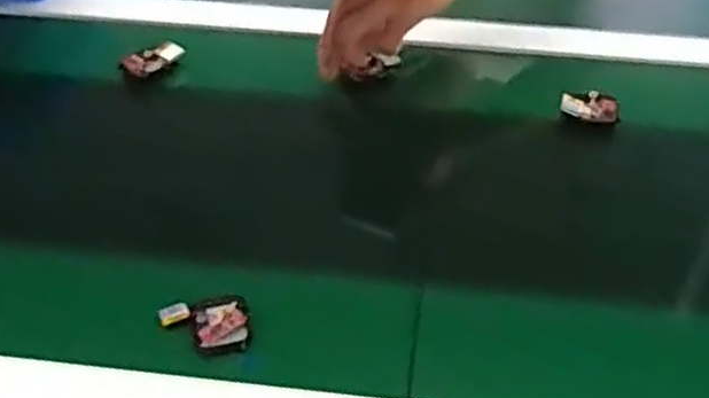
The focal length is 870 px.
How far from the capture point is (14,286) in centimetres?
71.7

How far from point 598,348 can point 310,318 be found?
197mm

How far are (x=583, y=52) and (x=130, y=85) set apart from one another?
42.9 centimetres

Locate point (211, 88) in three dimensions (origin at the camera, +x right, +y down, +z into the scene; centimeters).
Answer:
(-12.8, -9.9, 79.5)

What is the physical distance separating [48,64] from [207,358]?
1.720 feet

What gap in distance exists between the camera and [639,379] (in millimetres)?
578

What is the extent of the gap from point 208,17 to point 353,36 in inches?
8.23

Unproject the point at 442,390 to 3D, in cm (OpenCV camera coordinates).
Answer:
(5.9, 12.9, 58.8)

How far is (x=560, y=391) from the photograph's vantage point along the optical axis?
58.8 cm

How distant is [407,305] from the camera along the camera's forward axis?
59.8 cm

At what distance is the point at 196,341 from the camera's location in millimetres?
575

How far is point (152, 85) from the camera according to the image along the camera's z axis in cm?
77.7

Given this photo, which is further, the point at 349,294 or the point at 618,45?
the point at 618,45

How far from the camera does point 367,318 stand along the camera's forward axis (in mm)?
594

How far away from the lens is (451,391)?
58.7 cm

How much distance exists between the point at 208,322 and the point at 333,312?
0.275 ft

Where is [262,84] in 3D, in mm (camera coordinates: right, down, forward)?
(-85, -106, 814)

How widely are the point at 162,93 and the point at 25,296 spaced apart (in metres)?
0.205

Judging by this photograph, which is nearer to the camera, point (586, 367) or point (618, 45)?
point (586, 367)

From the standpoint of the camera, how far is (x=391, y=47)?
71.9cm
